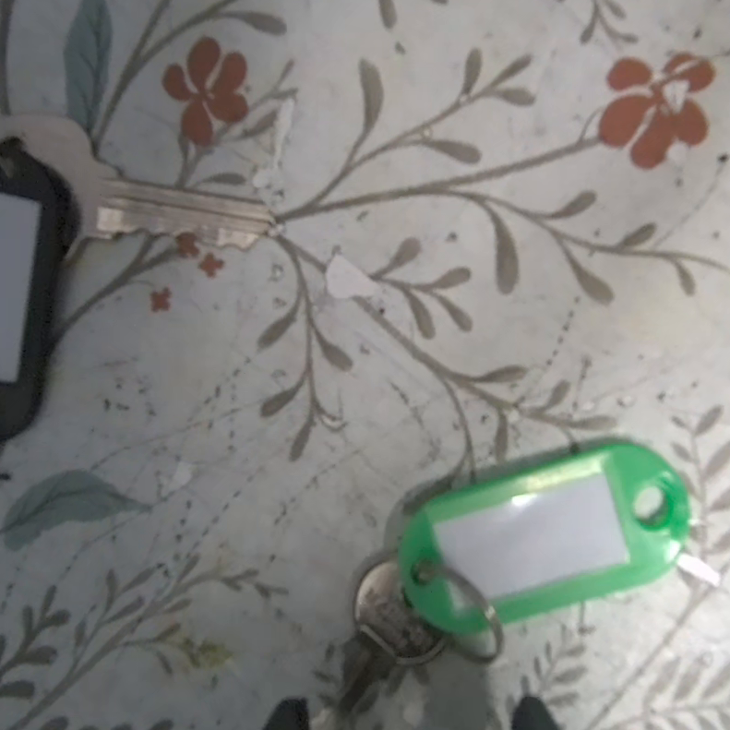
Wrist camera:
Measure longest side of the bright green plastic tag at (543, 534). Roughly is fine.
around 5 cm
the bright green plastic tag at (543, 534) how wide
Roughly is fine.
around 2 cm
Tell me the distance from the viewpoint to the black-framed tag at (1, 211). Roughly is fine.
around 11 cm
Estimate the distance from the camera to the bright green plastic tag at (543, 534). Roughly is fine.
around 10 cm
